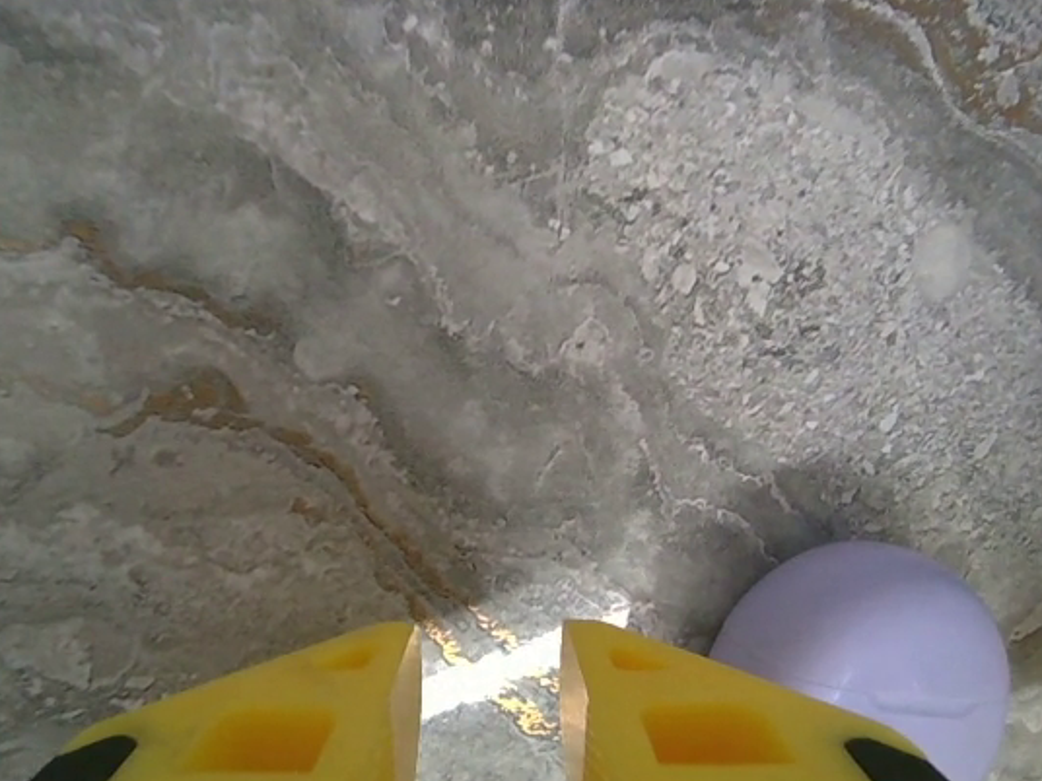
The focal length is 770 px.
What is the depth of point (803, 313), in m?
0.11
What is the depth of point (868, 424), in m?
0.12
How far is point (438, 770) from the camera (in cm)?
10.6
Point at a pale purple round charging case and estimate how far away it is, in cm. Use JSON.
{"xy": [860, 626], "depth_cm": 10.2}
